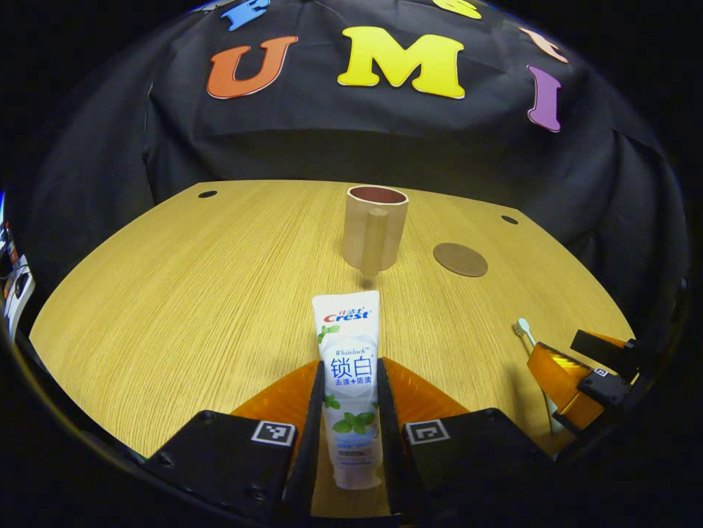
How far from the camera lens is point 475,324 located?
218 millimetres

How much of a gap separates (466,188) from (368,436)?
693mm

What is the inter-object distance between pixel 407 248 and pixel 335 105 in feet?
1.55

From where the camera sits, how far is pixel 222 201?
44.7 centimetres

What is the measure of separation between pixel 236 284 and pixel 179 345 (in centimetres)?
10.2

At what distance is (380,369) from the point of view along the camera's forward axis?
12.7 centimetres

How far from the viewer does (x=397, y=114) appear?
0.47 metres

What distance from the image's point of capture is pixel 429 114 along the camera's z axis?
464 mm

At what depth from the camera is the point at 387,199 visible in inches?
11.00

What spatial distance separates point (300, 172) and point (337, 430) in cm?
63.6

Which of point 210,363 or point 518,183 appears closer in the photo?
point 210,363

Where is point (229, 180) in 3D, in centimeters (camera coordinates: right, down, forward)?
(-36.3, -28.7, 59.3)

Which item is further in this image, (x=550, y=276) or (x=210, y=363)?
(x=550, y=276)

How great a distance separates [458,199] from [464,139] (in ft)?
0.65

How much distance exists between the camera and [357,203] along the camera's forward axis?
23.8 centimetres

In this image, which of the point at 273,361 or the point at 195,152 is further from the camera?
the point at 195,152

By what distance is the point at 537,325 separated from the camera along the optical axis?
0.21m

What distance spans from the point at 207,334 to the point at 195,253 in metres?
0.17

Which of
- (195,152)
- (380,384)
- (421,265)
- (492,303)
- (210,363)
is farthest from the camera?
(195,152)

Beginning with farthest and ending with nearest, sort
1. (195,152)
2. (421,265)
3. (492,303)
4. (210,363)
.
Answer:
(195,152) > (421,265) > (492,303) > (210,363)

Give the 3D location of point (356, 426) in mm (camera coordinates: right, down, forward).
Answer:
(3, 105, 103)

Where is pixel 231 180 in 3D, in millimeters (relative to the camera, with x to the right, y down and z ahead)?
(-356, -283, 591)

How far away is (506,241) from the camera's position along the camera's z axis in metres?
0.39
